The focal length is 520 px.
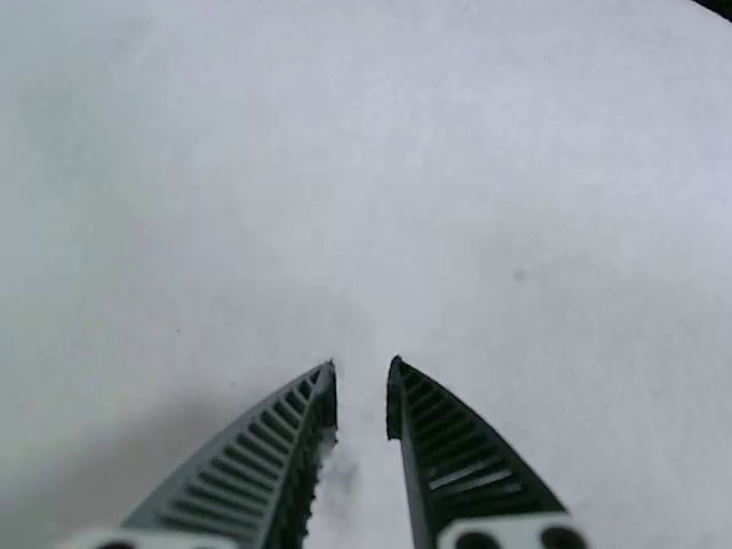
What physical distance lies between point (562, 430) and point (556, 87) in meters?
0.13

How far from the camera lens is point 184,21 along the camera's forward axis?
193 millimetres

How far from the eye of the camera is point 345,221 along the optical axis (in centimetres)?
17.6

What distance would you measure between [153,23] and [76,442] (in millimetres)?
147

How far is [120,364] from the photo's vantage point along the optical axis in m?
0.15

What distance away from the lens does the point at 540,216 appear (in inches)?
7.45

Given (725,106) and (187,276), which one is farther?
(725,106)

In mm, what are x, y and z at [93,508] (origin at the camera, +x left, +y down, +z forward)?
(71, 61, 136)

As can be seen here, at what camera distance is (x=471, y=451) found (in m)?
0.10

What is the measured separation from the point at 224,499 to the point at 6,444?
0.09m

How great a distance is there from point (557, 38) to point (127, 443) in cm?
22.1

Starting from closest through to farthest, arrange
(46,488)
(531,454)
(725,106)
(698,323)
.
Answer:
(46,488)
(531,454)
(698,323)
(725,106)

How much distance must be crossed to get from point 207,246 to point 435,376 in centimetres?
8.3

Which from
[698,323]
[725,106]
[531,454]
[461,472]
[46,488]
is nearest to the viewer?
[461,472]

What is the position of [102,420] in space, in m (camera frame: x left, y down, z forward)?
(0.072, 0.040, 0.143)

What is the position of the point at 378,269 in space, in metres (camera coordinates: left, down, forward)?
(-0.004, -0.002, 0.172)

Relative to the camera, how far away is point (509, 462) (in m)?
0.09

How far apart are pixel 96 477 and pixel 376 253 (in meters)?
0.10

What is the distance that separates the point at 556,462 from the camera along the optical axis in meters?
0.16

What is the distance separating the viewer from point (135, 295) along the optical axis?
0.16 meters

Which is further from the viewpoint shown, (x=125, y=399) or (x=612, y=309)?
(x=612, y=309)

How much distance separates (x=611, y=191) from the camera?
19.8 cm

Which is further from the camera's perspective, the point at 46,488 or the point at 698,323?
the point at 698,323
